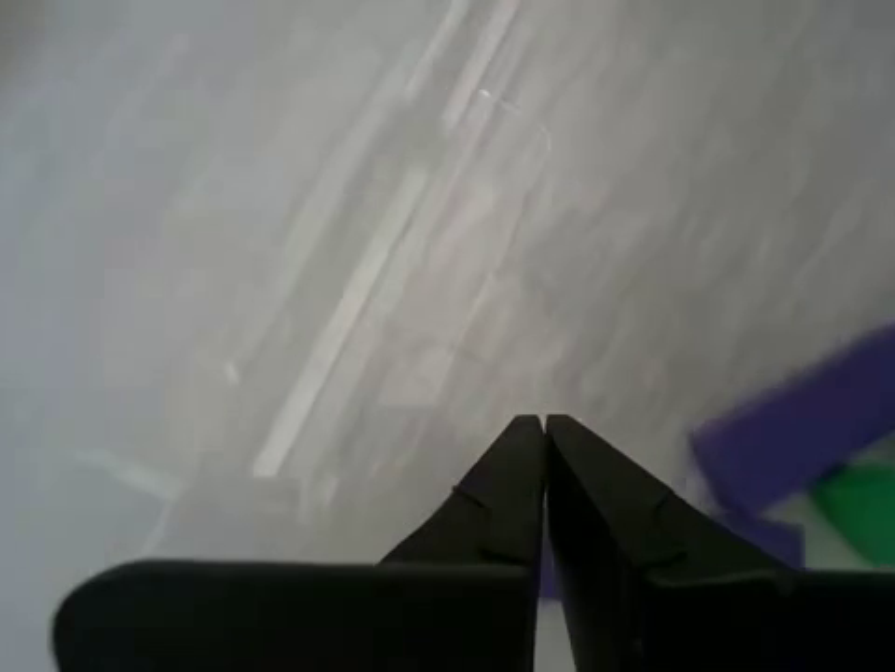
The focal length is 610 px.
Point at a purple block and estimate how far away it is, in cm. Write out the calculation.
Location: (774, 445)
Opposite edges: (797, 375), (844, 460)
Size in pixels = sqrt((844 - 797)^2 + (460 - 375)^2) = 97 px
Actual size: about 2.7 cm
Distance = focal length * actual size / size in pixels = 610 * 2.7 / 97 = 17.0 cm
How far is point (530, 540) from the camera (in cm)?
6.4
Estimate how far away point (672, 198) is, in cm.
19.8
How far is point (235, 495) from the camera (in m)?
0.16
